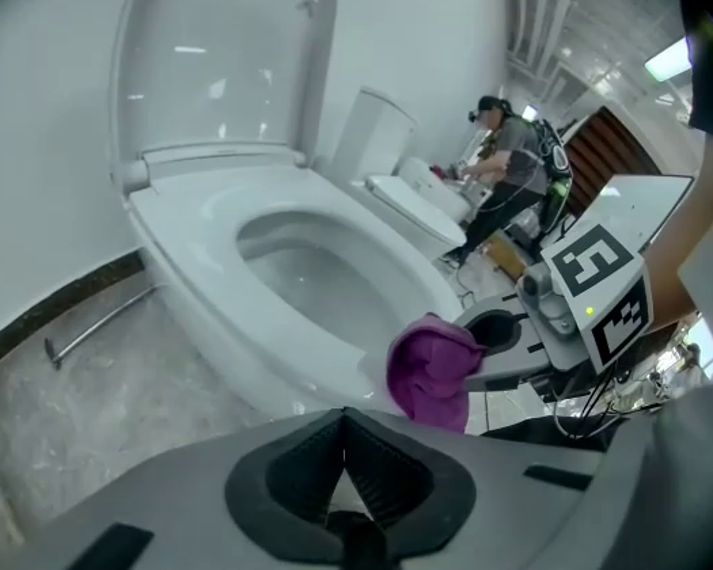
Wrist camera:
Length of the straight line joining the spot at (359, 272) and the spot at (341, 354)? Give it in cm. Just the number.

27.6

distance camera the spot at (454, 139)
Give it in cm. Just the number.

245.7

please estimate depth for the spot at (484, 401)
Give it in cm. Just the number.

83.1

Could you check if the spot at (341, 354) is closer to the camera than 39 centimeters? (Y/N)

Y.

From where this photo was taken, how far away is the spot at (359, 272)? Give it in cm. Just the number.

44.1

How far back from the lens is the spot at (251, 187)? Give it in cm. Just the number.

31.3

